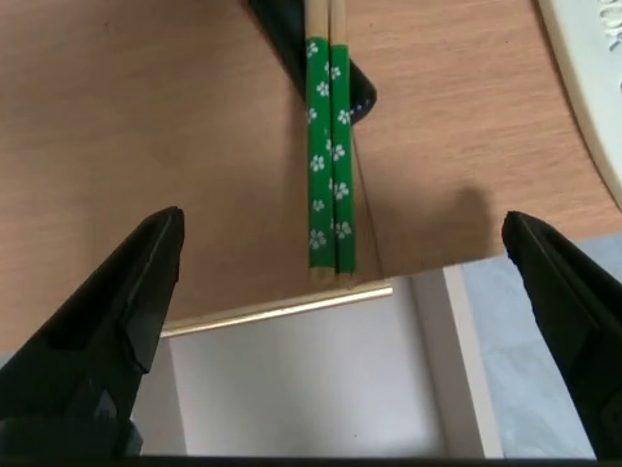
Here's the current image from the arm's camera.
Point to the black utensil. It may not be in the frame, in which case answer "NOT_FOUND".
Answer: (362, 96)
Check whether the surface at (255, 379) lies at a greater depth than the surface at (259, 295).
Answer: Yep
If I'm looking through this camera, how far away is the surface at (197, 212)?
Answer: 144 millimetres
